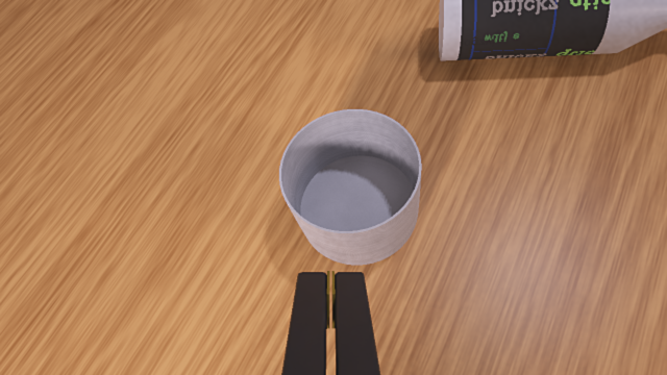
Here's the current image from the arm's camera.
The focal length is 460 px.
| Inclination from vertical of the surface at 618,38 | 6° |
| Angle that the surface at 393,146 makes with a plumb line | 1° |
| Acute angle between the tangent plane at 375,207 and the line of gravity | 90° |
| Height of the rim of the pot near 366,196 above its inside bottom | 6.6cm |
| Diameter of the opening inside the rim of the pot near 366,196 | 10.0cm |
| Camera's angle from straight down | 29° |
